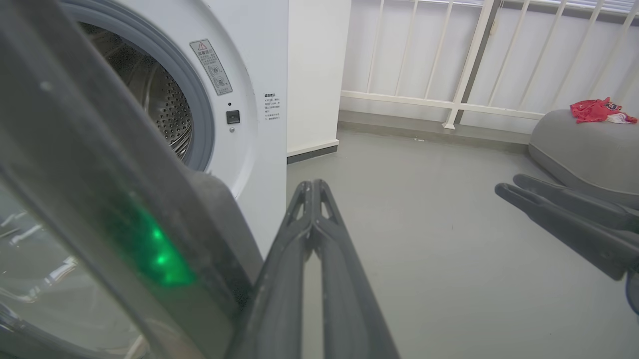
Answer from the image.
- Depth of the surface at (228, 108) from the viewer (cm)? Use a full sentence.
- In this image, the depth of the surface at (228, 108) is roughly 41.0cm.
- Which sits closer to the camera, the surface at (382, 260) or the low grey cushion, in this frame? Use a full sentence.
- Of the surface at (382, 260) and the low grey cushion, the one in front from the camera's view is the surface at (382, 260).
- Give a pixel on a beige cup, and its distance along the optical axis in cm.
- I don't see any beige cup in this image.
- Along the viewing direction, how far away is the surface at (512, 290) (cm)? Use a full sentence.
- The scene depth at the surface at (512, 290) is 70.0cm.
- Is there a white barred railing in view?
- Yes.
